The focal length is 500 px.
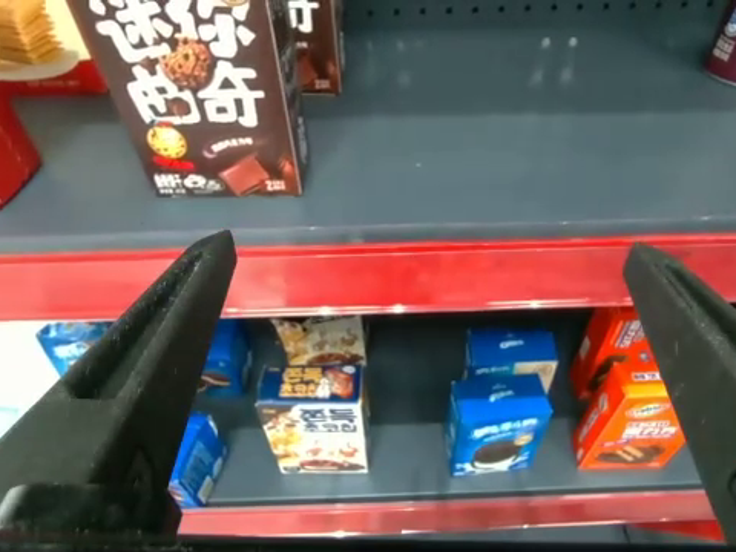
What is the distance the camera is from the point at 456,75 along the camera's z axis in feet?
1.324

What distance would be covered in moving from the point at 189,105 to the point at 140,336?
0.663 feet

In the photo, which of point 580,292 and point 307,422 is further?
point 307,422

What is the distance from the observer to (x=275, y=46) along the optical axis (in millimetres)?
239

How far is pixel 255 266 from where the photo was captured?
0.278 m

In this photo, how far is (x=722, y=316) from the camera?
0.301 ft

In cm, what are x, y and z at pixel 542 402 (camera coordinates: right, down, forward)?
(17.5, 12.7, 49.6)

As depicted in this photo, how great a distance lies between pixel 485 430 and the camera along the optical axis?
1.634ft

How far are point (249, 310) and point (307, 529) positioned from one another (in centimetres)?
38.7

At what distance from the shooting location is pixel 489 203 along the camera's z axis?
0.290 meters

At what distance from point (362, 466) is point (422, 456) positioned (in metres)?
0.075

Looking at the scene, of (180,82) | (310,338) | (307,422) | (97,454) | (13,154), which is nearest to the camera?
(97,454)

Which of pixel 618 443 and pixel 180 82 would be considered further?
pixel 618 443

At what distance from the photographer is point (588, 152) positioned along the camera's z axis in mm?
324

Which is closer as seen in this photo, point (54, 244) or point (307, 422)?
point (54, 244)

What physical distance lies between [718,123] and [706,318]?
13.15 inches

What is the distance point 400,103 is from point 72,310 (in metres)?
0.257

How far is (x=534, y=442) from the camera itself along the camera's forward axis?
1.738 feet

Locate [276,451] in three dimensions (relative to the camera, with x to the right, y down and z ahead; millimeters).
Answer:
(-97, 188, 540)

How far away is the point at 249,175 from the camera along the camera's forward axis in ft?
0.958

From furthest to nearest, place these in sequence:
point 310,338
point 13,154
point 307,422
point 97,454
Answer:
1. point 310,338
2. point 307,422
3. point 13,154
4. point 97,454

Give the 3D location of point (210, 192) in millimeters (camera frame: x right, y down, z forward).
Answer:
(-93, -49, 302)

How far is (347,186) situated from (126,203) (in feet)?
0.429
